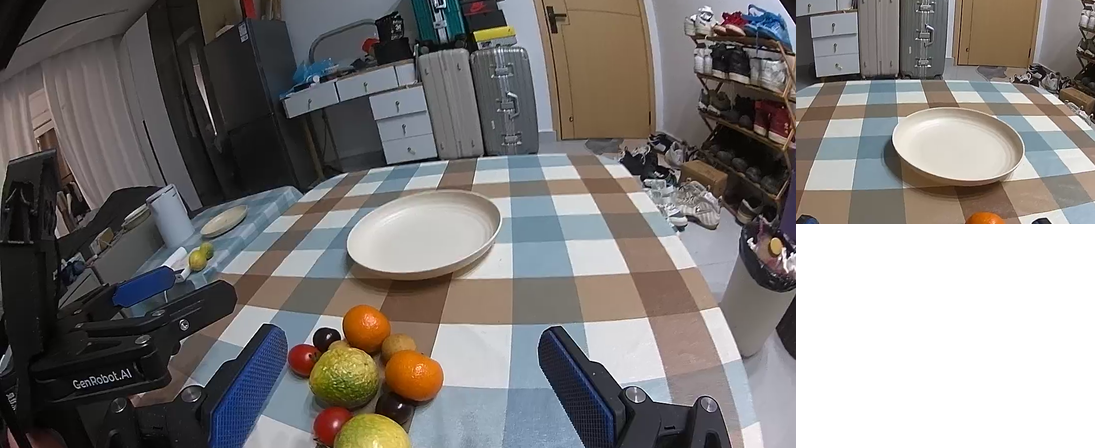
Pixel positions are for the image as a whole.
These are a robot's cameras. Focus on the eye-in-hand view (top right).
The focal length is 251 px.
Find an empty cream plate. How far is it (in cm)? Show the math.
Pixel: (957, 145)
Endpoints: (893, 147), (1024, 147)
Size in the image = 1024 - 893 = 131 px
Real size: about 22.8 cm
Depth = focal length * real size / size in the image = 251 * 22.8 / 131 = 43.7 cm
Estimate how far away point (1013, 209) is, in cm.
33.0
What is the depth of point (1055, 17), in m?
2.465
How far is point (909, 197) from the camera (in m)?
0.347
